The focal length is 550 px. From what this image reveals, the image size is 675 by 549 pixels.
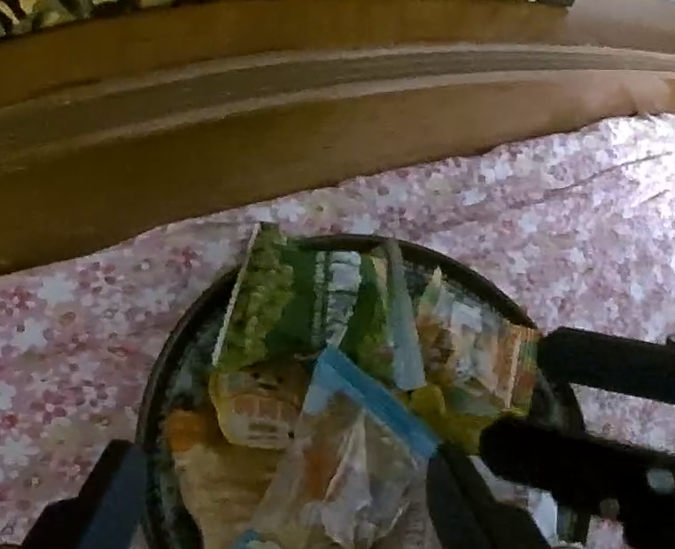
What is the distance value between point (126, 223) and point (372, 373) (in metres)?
0.096

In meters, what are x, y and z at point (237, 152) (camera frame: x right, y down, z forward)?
(-0.033, -0.041, 0.176)

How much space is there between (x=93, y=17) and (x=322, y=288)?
0.381ft

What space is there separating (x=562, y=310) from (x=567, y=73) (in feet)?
0.393

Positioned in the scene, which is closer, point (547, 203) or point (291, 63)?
point (291, 63)

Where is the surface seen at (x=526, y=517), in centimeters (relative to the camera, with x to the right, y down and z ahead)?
(3.5, 4.3, 8.6)

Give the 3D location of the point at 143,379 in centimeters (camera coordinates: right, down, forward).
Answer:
(-6.5, 3.5, 17.1)

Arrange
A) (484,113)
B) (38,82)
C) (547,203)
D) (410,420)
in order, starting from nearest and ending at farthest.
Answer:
(38,82) → (410,420) → (484,113) → (547,203)

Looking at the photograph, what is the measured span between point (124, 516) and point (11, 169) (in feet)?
0.321

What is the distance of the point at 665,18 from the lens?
36.9 cm

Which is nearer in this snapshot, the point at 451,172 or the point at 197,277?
the point at 197,277

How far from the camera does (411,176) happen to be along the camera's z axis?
0.768 feet

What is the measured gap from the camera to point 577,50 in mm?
248

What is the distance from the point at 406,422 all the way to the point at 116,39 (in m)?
0.151

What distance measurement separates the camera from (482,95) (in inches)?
8.84

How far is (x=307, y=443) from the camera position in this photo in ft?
0.495

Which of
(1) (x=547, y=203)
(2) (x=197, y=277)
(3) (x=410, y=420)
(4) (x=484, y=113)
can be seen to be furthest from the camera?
(1) (x=547, y=203)

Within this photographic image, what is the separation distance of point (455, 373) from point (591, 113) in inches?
8.10

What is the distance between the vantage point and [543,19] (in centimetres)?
25.0

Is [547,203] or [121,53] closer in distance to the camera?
[121,53]

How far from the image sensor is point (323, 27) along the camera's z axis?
181mm

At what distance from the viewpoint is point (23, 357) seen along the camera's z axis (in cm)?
15.3

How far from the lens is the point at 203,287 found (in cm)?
18.7
